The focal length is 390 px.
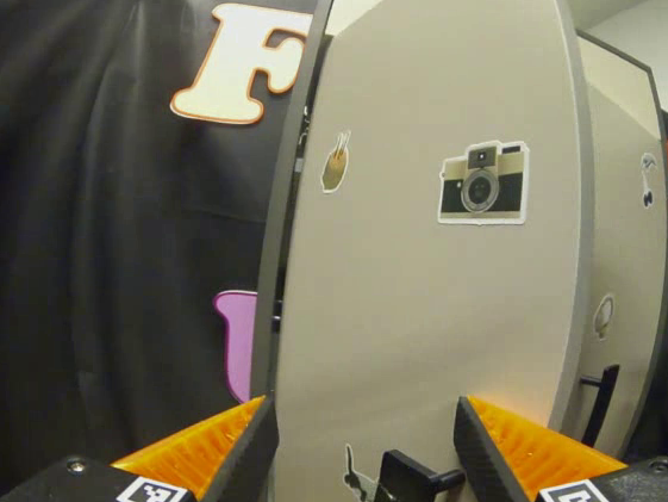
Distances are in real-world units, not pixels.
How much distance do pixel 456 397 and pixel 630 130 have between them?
0.474 metres

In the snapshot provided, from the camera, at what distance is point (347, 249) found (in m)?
0.242

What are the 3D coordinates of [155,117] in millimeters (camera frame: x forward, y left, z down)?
(628, 346, -280)

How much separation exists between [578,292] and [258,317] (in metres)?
0.252

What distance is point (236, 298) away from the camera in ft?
2.292

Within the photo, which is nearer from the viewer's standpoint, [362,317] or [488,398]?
[488,398]

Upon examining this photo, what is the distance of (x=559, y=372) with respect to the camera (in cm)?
11.1

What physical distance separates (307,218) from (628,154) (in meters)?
0.409

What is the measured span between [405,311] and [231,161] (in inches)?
23.03

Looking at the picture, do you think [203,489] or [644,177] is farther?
[644,177]

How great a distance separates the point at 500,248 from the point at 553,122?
63mm

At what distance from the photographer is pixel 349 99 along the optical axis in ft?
0.895

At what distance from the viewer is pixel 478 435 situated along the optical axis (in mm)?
112

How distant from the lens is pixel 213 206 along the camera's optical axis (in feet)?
2.222

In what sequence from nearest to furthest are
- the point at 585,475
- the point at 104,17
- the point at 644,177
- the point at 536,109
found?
the point at 585,475 → the point at 536,109 → the point at 644,177 → the point at 104,17

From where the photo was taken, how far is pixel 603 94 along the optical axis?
0.366m

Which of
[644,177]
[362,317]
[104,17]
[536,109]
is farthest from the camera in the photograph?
[104,17]

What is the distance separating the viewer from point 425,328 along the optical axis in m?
0.175

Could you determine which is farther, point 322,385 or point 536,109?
point 322,385

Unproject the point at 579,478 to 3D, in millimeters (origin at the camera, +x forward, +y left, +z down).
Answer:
(71, -65, 74)

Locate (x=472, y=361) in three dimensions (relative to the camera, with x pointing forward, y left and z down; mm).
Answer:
(147, -57, 54)

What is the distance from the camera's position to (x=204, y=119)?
646 mm

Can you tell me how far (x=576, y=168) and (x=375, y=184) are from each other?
129 millimetres
